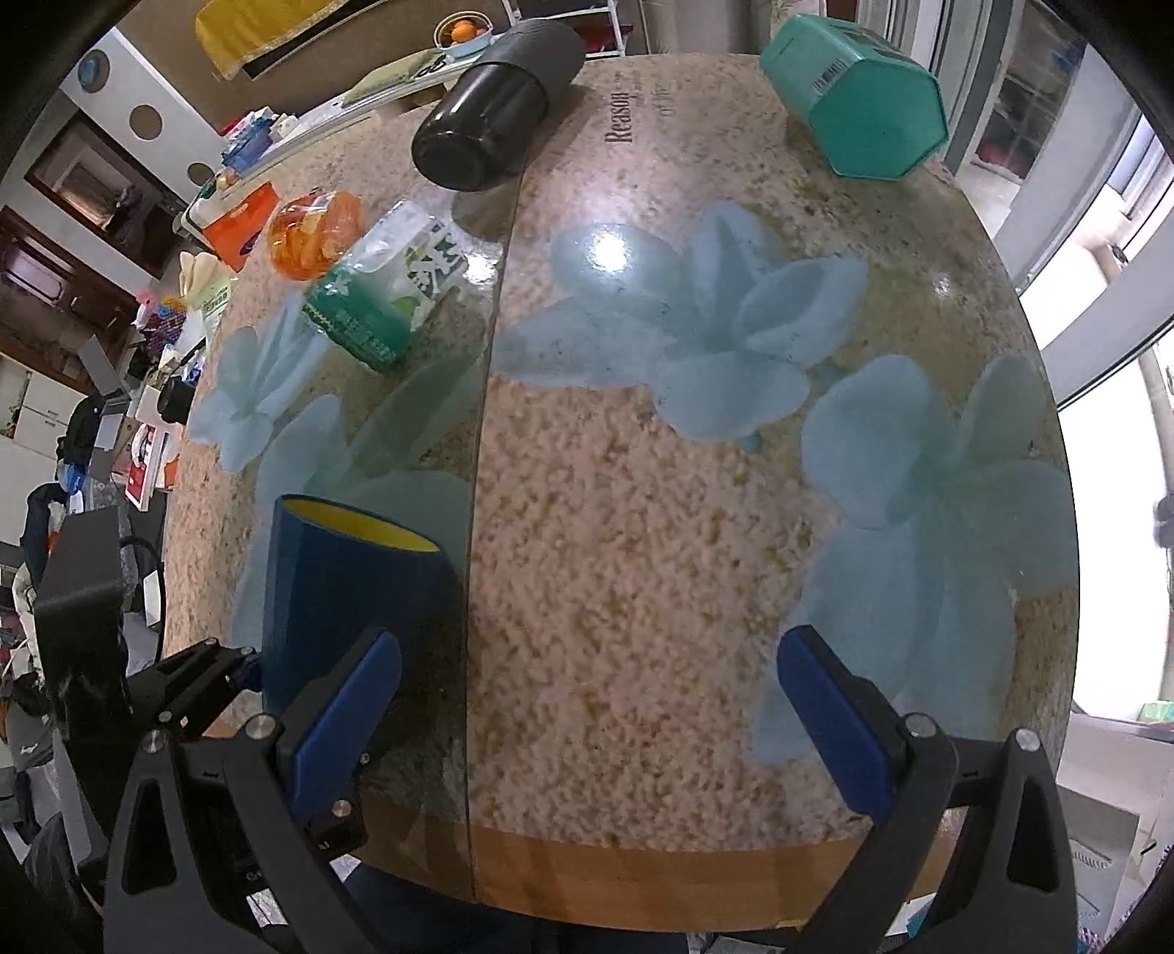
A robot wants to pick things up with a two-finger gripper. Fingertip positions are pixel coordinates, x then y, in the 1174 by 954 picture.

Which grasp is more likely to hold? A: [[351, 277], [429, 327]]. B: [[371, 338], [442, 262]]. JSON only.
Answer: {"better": "A", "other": "too_narrow"}

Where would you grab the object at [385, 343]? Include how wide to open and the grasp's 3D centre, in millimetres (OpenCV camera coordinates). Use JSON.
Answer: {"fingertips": [[346, 365], [469, 239]], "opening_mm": 90, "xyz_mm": [-94, -101, 198]}

